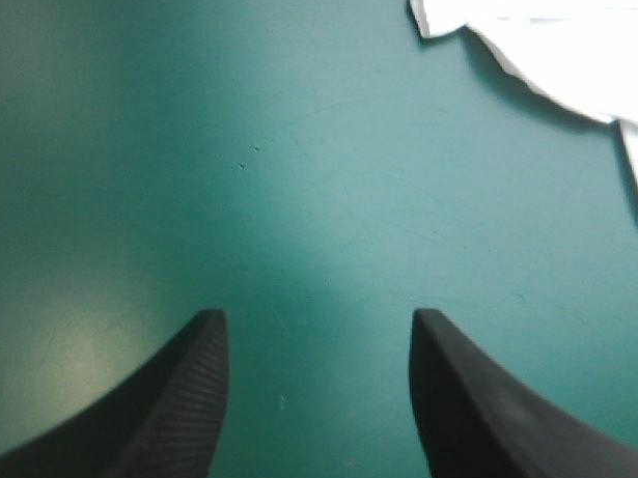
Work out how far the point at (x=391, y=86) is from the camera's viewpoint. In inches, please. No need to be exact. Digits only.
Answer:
12
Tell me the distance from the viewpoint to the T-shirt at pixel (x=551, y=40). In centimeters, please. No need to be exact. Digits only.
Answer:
31
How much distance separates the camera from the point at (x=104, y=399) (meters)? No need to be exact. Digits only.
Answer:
0.08
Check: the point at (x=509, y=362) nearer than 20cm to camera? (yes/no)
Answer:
no
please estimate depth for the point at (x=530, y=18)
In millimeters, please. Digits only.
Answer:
308
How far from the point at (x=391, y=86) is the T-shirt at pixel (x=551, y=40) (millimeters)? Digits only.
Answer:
101
